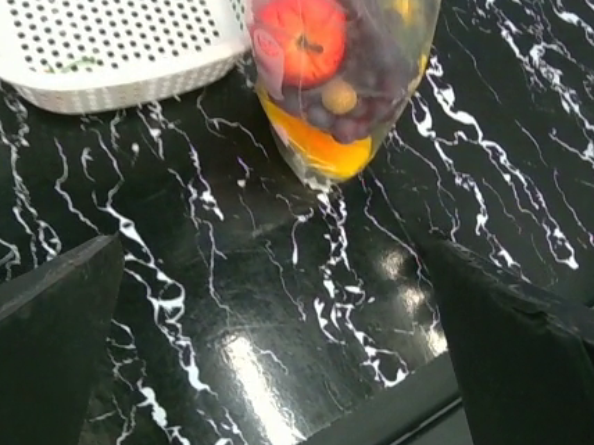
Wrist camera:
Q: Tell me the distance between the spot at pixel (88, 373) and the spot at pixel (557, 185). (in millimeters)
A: The real-world distance between the spot at pixel (88, 373) and the spot at pixel (557, 185) is approximately 509 mm.
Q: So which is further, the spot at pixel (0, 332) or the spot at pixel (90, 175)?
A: Checking the spot at pixel (0, 332) against the spot at pixel (90, 175), the farther from the camera turns out to be the spot at pixel (90, 175).
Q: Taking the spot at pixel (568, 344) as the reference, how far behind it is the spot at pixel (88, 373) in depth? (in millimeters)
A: The difference in camera distance, the spot at pixel (88, 373) minus the spot at pixel (568, 344), is 45 mm.
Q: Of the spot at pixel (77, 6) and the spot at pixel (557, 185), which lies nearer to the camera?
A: Looking at the spot at pixel (77, 6) and the spot at pixel (557, 185), what sits nearer the lens is the spot at pixel (77, 6).
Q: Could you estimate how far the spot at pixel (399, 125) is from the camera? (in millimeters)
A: From where the picture was taken, the spot at pixel (399, 125) is about 505 mm away.
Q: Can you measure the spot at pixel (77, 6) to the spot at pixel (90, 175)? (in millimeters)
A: In the real scene, the spot at pixel (77, 6) and the spot at pixel (90, 175) are separated by 159 mm, point to point.
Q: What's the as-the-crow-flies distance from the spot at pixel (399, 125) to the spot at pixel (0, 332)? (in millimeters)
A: Between the spot at pixel (399, 125) and the spot at pixel (0, 332), the distance is 455 mm.
